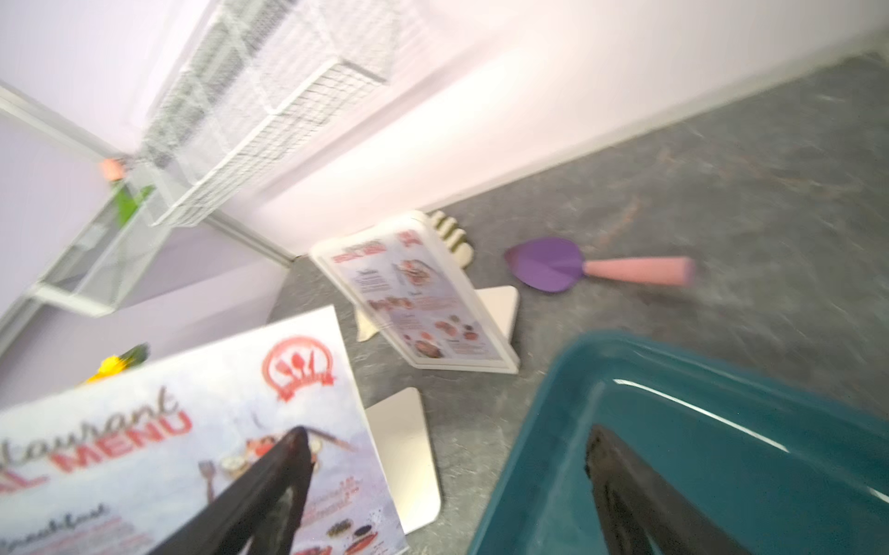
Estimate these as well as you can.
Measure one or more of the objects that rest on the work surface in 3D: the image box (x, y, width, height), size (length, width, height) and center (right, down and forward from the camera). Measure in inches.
purple spatula: [504, 237, 190, 55], [8.0, 2.7, 1.4], [6.3, -0.8, 14.1] in

